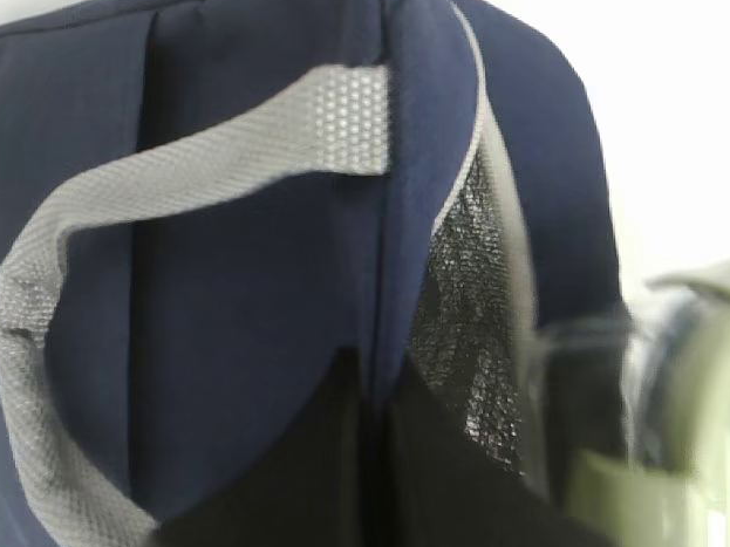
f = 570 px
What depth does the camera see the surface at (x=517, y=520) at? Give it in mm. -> About 63mm.
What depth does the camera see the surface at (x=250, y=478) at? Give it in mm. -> About 72mm.
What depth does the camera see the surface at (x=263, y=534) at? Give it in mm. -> About 57mm.
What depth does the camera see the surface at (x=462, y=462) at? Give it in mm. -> About 77mm.
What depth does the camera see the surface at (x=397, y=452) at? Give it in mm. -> About 82mm.
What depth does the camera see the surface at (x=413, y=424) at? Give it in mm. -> About 87mm.
